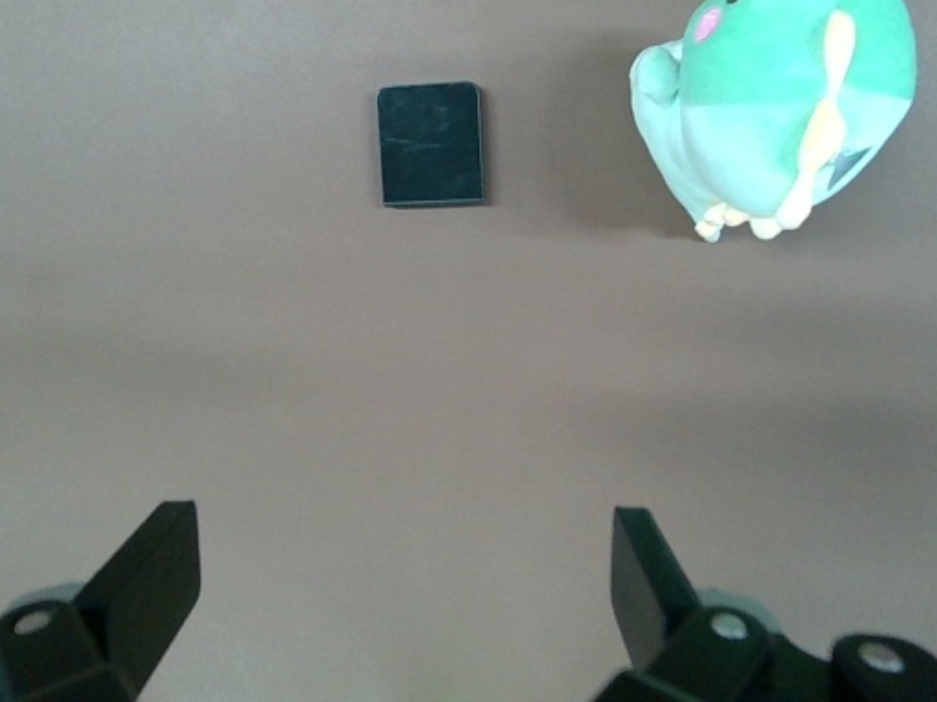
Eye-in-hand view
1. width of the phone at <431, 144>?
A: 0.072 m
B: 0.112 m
A: 0.072 m
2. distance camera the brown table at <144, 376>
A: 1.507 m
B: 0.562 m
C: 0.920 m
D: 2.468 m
B: 0.562 m
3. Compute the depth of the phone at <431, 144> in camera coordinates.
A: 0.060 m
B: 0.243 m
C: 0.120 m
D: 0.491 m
D: 0.491 m
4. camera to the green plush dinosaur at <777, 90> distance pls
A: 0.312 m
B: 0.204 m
A: 0.312 m
